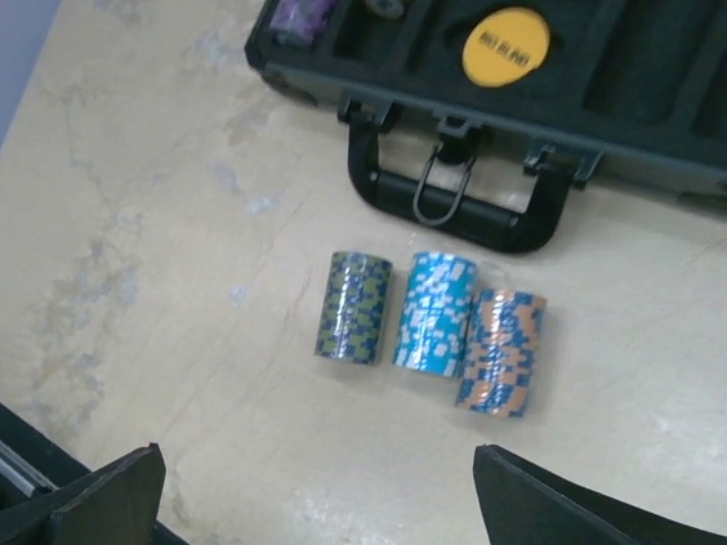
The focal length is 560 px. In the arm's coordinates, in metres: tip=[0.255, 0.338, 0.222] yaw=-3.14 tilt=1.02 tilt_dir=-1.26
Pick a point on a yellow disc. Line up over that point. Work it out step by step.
Yellow disc: pixel (504, 50)
Where the gripper would land: (473, 443)
Error right in the image ≈ 0.039 m
Error up in the image ≈ 0.222 m
Image right, in the arm's axes = (cos(yaw), sin(yaw)) = (cos(-3.14), sin(-3.14)) = (-1.000, -0.002)
Image up, in the arm's axes = (-sin(yaw), cos(yaw)) = (0.002, -1.000)
Move = error right × image right + error up × image up = 0.039 × (-1.000, -0.002) + 0.222 × (0.002, -1.000) = (-0.039, -0.222) m
Goal = tip + move = (0.255, 0.338) + (-0.039, -0.222) = (0.216, 0.116) m
Length of the move = √((-0.039)² + (-0.222)²) = 0.225 m
Lined up to begin with (within 0.02 m)? 0.225 ≥ 0.02, so no
